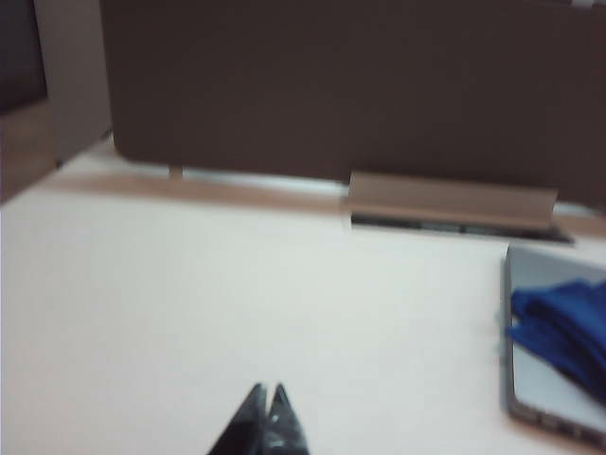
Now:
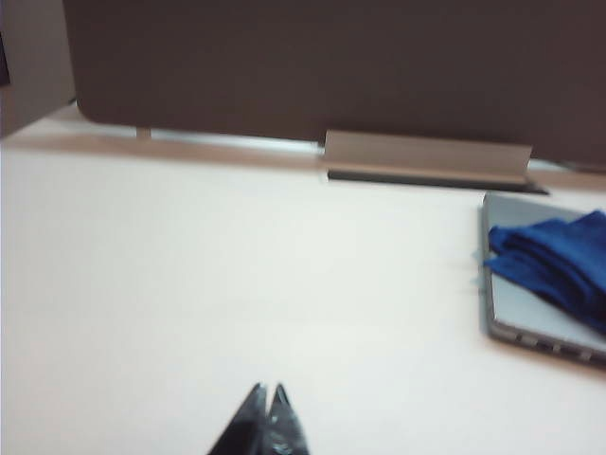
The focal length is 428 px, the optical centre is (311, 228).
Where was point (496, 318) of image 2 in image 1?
[517, 396]
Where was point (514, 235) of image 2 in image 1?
[536, 302]
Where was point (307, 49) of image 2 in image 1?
[334, 97]
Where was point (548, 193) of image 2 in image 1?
[573, 242]
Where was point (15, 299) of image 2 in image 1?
[57, 360]
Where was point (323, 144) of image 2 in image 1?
[347, 184]
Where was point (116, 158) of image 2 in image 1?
[150, 200]
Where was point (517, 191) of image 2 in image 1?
[541, 238]
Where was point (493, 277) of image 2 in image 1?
[515, 347]
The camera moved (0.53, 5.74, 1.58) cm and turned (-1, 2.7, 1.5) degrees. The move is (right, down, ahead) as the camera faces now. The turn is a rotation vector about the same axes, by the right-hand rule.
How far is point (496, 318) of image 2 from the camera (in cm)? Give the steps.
Match in image 1: (517, 396)
Lens distortion: small
With the camera's turn undone = (517, 396) rotated by (1, -2.7, -1.5) degrees = (496, 379)
Shift in y = 379 - 318 = 61 px
Pixels from centre = 379 - 228 = 151 px
Depth = (focal length * move down - pixels from centre * move ahead) / shift = (428 * 5.74 - 151 * 1.58) / 61 = (2456.72 - 238.58) / 61 = 2218.14 / 61 = 36.4 cm
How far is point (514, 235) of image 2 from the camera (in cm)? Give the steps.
Match in image 1: (536, 302)
Lens distortion: small
With the camera's turn undone = (536, 302) rotated by (1, -2.7, -1.5) degrees = (512, 287)
Shift in y = 287 - 235 = 52 px
Pixels from centre = 287 - 228 = 59 px
Depth = (focal length * move down - pixels from centre * move ahead) / shift = (428 * 5.74 - 59 * 1.58) / 52 = (2456.72 - 93.22) / 52 = 2363.5 / 52 = 45.5 cm
